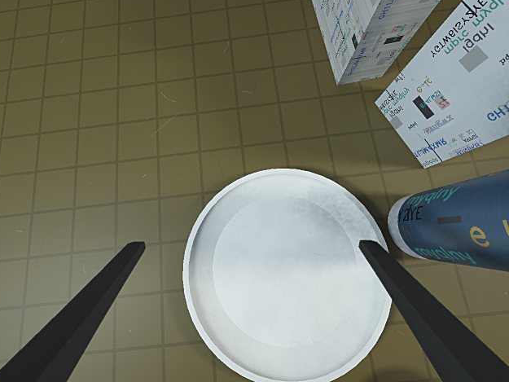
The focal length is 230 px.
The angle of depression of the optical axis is 79 deg.
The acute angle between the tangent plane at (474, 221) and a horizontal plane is 90 deg.
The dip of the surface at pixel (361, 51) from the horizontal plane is 90 deg.
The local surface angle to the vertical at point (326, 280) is 90 deg.
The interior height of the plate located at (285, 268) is 0.4 in.
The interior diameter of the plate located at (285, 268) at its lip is 6.2 in.
